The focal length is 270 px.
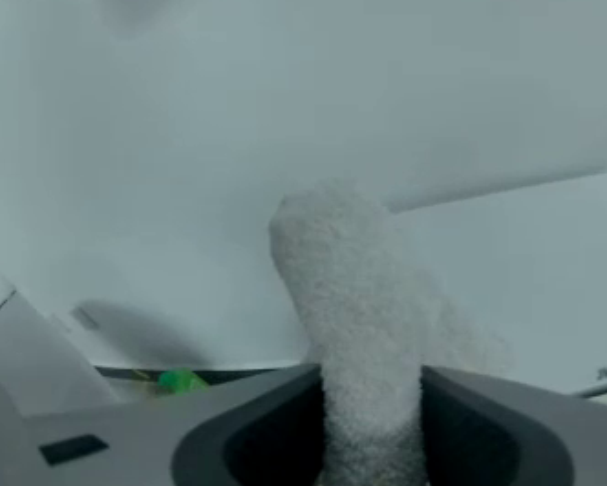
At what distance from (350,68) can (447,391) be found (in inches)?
12.56

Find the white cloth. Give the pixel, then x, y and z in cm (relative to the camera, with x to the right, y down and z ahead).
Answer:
(357, 369), at (1.7, 4.3, 8.8)

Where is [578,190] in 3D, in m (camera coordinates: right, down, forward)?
(0.241, -0.046, 0.165)

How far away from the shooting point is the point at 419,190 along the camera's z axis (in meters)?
0.34

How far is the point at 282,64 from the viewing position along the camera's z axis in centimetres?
28.9

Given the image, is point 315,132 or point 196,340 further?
point 196,340

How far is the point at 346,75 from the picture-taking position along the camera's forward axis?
281 millimetres

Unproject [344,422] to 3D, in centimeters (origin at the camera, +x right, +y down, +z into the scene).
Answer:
(1.1, 5.8, 7.9)

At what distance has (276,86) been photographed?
306 millimetres

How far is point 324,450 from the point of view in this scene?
0.09m

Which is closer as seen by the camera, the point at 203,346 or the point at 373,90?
the point at 373,90

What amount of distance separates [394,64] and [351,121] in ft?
0.27

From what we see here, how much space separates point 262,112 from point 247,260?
248mm

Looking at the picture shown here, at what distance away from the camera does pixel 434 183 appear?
33.1cm

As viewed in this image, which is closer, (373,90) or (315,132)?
(373,90)

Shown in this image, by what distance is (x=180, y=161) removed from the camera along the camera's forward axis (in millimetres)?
392

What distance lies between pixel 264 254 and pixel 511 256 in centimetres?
37.3

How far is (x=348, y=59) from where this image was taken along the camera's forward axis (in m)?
0.27
